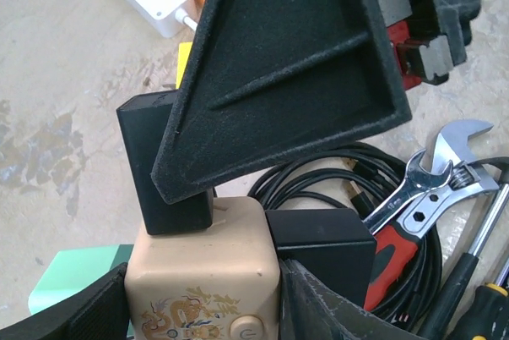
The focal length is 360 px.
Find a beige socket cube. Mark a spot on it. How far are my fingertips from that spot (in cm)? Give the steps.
Where the fingertips would meet: pixel (211, 266), depth ≈ 14.8 cm
Beige socket cube: pixel (203, 274), depth ≈ 12.5 cm
Forward = object depth − fingertip depth = 12.5 − 14.8 = -2.3 cm
Right of the fingertips ≈ -0.1 cm
Down from the fingertips ≈ -0.1 cm
Total distance = √(forward² + right² + down²) = √((-2.3)² + (-0.1)² + (-0.1)²) = 2.3 cm
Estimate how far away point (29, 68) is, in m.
0.414
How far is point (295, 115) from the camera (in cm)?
10.6
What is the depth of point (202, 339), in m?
0.134
